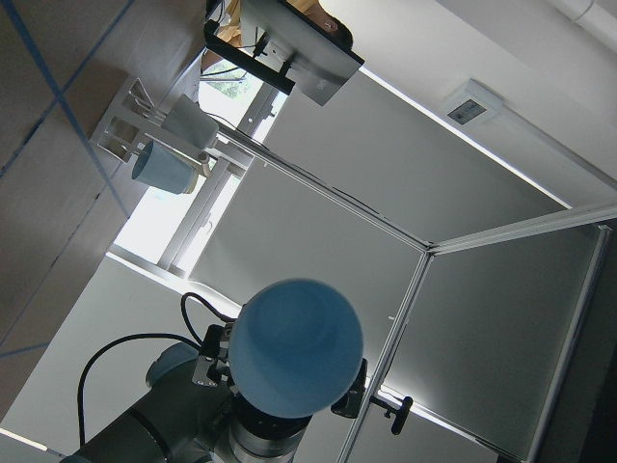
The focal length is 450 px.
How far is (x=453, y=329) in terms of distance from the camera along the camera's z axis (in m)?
2.90

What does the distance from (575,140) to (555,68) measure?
0.50 metres

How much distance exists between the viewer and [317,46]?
103.9 cm

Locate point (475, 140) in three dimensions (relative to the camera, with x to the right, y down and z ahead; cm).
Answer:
(110.3, -62.1, 296.7)

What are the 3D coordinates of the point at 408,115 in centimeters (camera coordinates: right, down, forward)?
(65.5, -78.5, 296.0)

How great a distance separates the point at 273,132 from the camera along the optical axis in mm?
2772

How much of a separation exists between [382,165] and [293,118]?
0.64 meters

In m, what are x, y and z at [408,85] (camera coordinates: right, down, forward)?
(0.629, -0.942, 2.841)

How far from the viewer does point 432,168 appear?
2.96m

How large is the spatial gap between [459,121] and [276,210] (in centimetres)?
125.7

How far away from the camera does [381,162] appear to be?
289.5cm

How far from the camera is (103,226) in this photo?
109.3 centimetres

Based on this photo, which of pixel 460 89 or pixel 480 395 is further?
pixel 480 395

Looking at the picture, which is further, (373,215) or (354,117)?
(354,117)

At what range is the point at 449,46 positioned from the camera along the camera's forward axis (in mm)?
2371

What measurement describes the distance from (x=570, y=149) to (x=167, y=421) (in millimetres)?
2829

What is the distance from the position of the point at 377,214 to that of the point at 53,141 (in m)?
1.07

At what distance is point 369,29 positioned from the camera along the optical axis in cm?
254.4

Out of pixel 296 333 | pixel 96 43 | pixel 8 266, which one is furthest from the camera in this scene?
pixel 8 266

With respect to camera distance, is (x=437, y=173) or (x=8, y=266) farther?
(x=437, y=173)

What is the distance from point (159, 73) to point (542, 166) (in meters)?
2.67

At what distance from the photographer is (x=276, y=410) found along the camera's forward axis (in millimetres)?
344

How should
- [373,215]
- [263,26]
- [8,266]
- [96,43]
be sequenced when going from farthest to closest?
[373,215]
[263,26]
[8,266]
[96,43]
